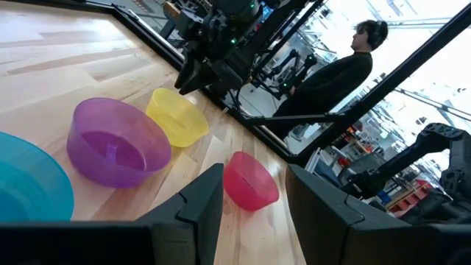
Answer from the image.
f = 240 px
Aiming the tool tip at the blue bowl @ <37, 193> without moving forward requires 18 cm to the left and 6 cm down.
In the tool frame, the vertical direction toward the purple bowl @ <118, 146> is down.
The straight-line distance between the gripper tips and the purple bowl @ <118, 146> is 27 cm.
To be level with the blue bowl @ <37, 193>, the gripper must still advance 7 cm.
